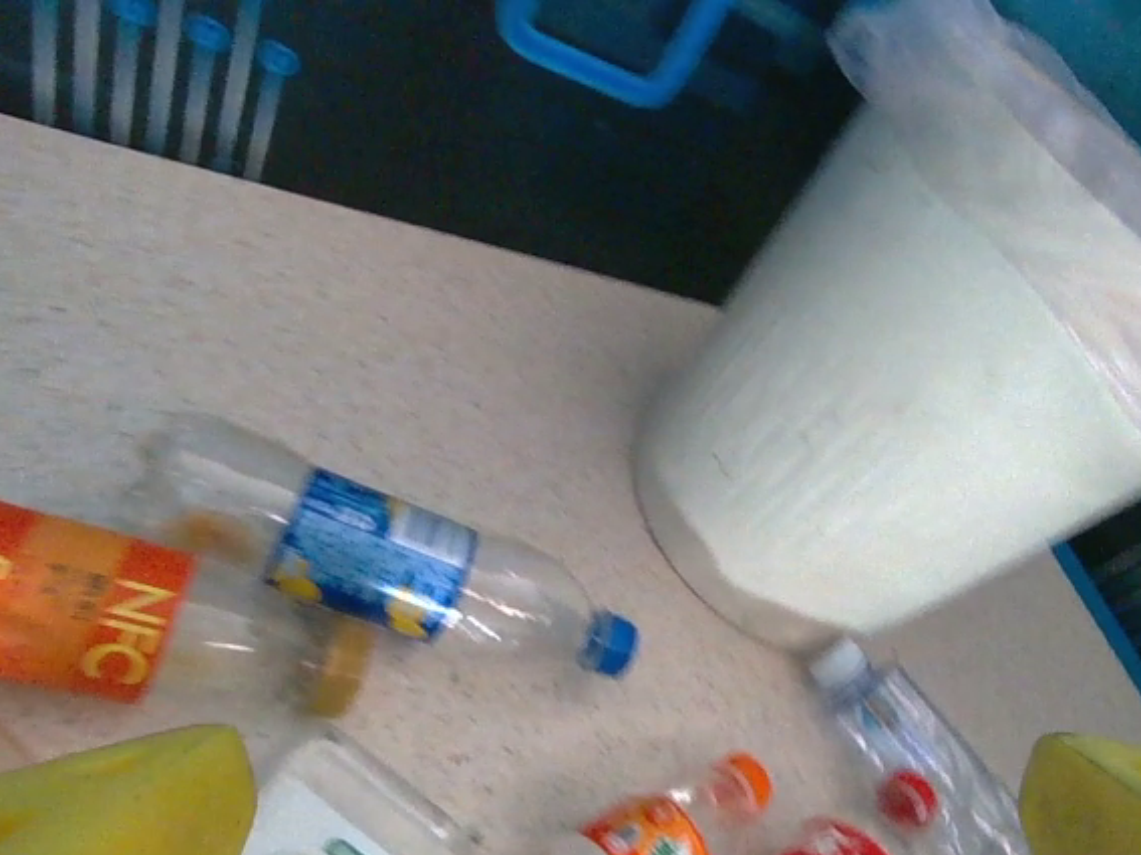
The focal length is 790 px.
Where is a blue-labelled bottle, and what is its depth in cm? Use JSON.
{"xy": [228, 493], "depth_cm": 31.5}
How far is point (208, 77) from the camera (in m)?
0.45
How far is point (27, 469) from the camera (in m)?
0.33
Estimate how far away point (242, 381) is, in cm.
41.4
